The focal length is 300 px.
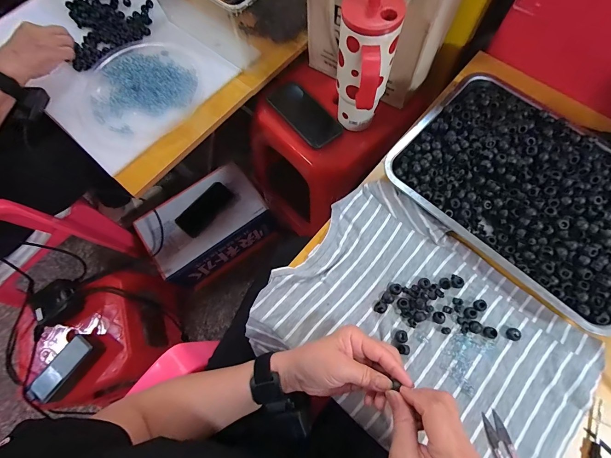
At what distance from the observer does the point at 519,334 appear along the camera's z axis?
0.38 metres

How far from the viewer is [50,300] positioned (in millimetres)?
637

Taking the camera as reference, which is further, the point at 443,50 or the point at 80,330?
the point at 80,330

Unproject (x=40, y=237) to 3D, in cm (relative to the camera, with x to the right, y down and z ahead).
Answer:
(-57.0, 1.8, 65.3)

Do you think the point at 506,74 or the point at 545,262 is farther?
the point at 506,74

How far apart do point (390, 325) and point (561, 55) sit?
0.50 meters

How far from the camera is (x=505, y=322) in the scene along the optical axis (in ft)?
1.28

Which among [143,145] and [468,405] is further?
[143,145]

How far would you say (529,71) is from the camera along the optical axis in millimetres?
509

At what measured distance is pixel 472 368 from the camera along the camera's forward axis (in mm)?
376

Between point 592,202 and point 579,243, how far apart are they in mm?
58

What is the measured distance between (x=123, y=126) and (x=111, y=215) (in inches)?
17.75

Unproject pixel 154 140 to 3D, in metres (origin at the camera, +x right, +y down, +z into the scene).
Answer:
(-0.280, -0.165, 0.564)

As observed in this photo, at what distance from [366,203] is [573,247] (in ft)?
0.85

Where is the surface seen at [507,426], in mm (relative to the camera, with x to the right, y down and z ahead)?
(235, 229, 354)

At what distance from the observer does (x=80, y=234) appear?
744mm

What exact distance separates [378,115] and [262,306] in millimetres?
432

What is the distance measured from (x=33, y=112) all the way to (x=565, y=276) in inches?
33.68

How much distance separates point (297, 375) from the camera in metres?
0.34

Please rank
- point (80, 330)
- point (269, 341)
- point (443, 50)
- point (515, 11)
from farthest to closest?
1. point (80, 330)
2. point (443, 50)
3. point (515, 11)
4. point (269, 341)

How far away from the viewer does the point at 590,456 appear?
0.34 m

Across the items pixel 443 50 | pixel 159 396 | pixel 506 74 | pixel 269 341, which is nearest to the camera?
pixel 159 396

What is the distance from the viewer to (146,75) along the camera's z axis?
0.57 metres
